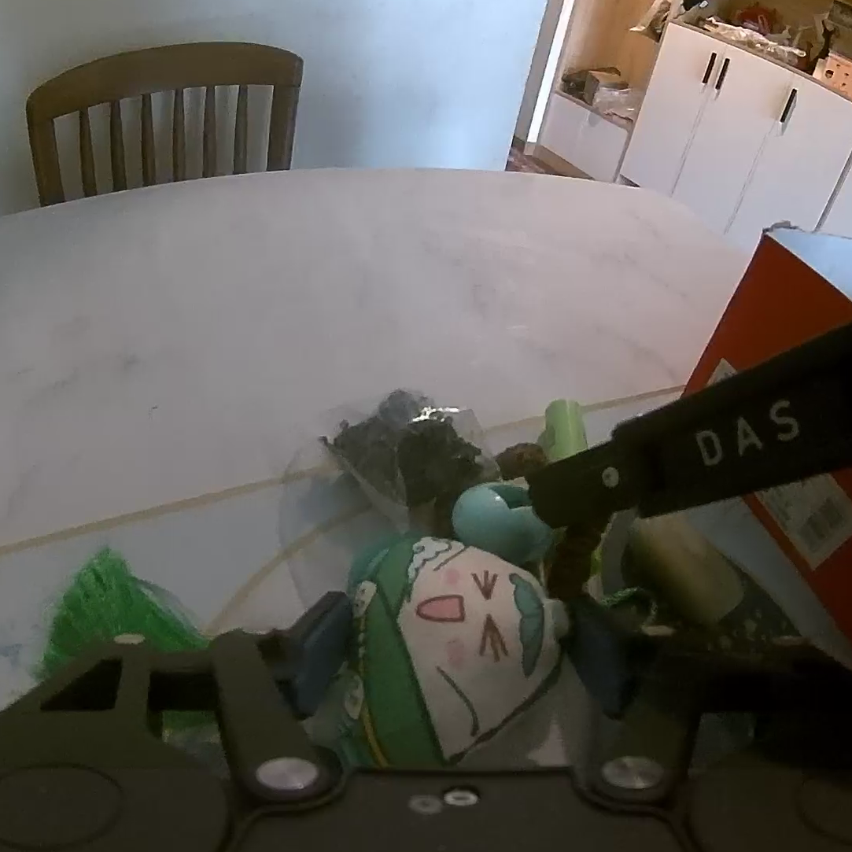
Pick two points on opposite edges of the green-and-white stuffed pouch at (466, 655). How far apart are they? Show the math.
Physical size ≈ 4.8 cm
Endpoints: (357, 648), (560, 662)
Apparent size = sqrt((560 - 357)^2 + (662 - 648)^2) = 203 px
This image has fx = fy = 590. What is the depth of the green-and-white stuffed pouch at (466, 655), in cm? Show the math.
Depth = focal length * physical size / apparent size = 590 * 4.8 / 203 = 14.0 cm
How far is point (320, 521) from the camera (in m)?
0.205
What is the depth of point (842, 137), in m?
1.442
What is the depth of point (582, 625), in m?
0.129
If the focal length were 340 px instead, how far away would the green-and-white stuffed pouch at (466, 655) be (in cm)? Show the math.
Depth = focal length * physical size / apparent size = 340 * 4.8 / 203 = 8.0 cm
